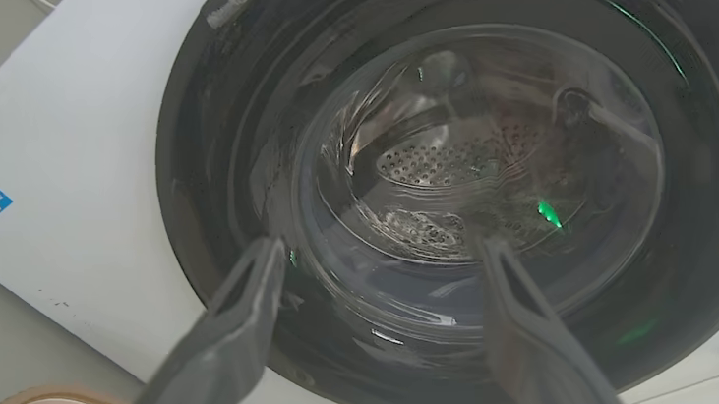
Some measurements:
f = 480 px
Query: i need the depth for the spot at pixel [356, 383]
Result: approx. 49.5 centimeters
Query: How far off is the spot at pixel [643, 275] from whoever took this picture?
Result: approx. 41.3 centimeters
Query: Taking depth into account, what's the distance between the spot at pixel [643, 275] and the spot at pixel [356, 383]?
Result: approx. 29.6 centimeters
Query: Work out how far the spot at pixel [505, 140] is from the camera's viewpoint.
Result: approx. 42.0 centimeters
Query: What depth would a depth sensor at the camera report for the spot at pixel [712, 324]?
Result: approx. 40.6 centimeters
